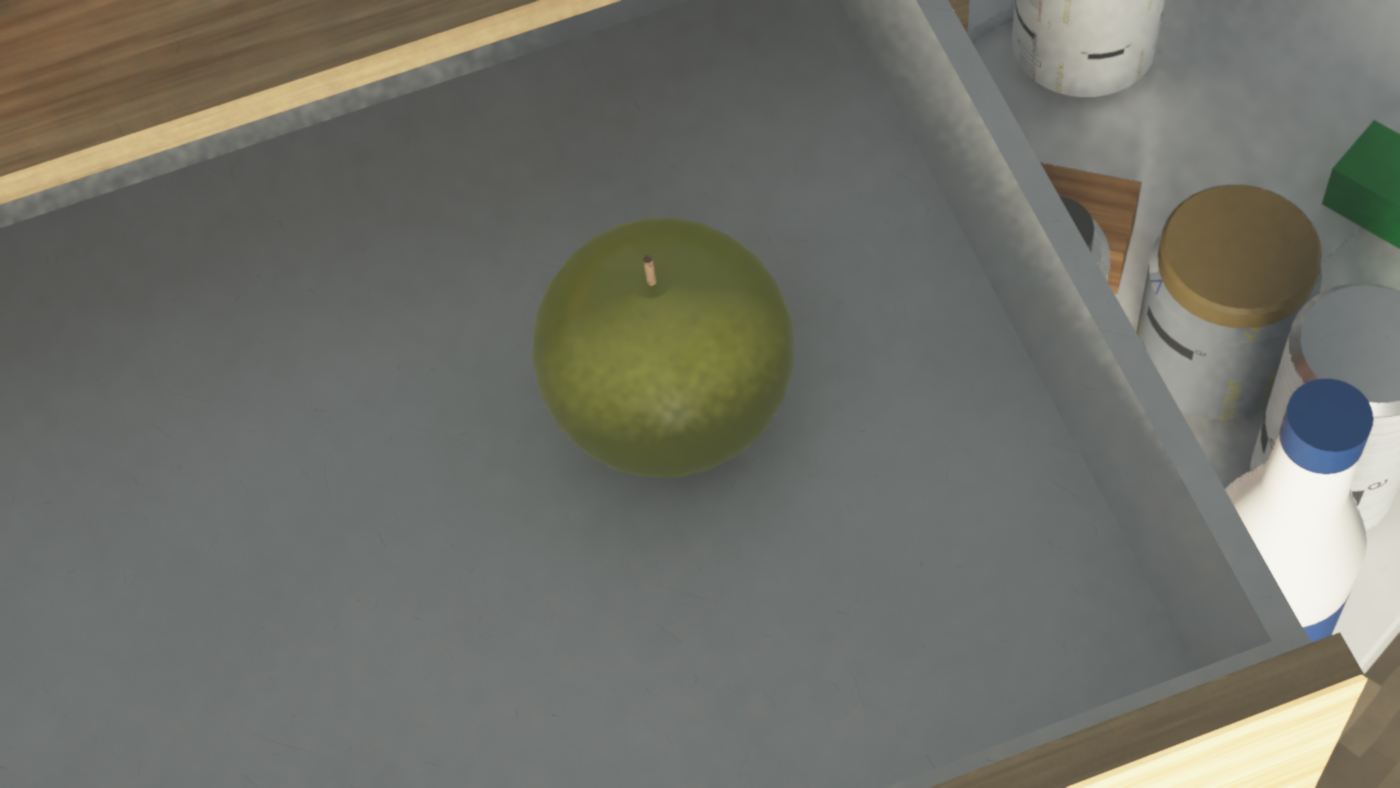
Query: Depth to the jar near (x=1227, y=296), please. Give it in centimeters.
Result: 93.8 cm
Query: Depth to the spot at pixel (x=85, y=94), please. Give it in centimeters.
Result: 55.7 cm
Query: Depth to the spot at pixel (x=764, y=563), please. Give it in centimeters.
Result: 57.1 cm
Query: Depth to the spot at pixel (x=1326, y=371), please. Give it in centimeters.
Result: 88.6 cm
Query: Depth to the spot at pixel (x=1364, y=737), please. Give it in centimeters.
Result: 189.4 cm
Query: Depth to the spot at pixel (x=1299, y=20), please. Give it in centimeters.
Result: 113.3 cm
